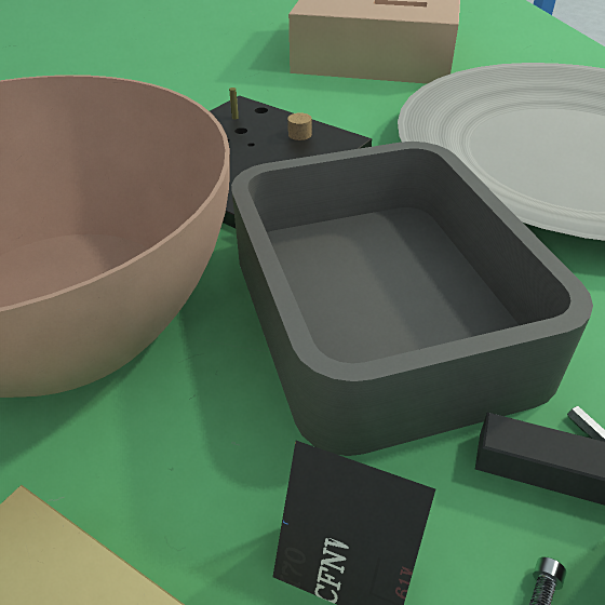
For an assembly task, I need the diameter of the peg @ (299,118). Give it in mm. 16 mm
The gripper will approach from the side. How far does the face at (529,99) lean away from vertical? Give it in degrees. 72 degrees
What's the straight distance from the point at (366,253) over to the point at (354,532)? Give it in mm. 165 mm
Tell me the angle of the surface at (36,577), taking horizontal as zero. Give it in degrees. 0 degrees
